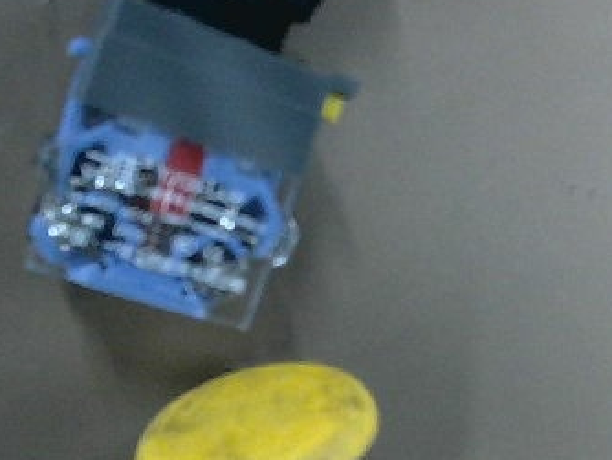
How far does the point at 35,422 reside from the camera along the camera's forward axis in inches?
5.45

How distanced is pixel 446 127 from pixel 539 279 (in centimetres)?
3.7

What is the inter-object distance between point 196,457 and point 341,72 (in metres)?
0.070

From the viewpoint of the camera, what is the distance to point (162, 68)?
0.362ft

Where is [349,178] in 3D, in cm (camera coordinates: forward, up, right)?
(15.2, 0.9, 0.8)

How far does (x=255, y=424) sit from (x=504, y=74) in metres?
0.080

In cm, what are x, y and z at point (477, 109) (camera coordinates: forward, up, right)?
(15.9, 2.2, 3.1)

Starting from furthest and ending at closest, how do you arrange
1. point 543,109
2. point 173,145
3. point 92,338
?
point 543,109, point 92,338, point 173,145

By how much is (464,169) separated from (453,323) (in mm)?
29

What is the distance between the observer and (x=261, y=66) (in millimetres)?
115

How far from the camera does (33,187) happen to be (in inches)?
5.28

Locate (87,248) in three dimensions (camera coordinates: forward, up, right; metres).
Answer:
(0.112, -0.002, -0.029)

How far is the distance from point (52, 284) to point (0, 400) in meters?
0.021

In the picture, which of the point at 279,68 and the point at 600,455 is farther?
the point at 600,455

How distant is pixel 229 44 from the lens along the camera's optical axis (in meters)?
0.113

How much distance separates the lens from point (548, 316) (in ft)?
0.559

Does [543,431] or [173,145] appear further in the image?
[543,431]

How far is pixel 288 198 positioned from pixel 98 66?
0.031 metres

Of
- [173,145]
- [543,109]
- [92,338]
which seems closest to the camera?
[173,145]

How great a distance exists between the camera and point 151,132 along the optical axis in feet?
0.368

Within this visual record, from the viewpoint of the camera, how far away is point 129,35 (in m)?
0.108

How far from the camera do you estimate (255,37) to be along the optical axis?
0.382 feet

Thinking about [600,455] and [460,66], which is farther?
[600,455]
